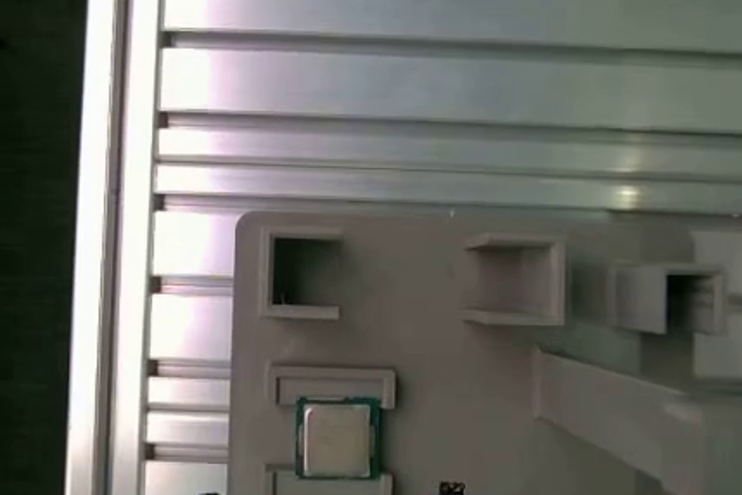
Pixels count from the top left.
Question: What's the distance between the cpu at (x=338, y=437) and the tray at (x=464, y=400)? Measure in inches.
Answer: Around 2.5 in, point to point.

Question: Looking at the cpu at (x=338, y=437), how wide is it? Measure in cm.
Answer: Around 3.7 cm, I'd say.

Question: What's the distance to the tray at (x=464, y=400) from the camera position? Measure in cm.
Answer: Depth: 32.0 cm.

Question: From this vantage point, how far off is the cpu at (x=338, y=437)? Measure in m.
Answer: Around 0.305 m.

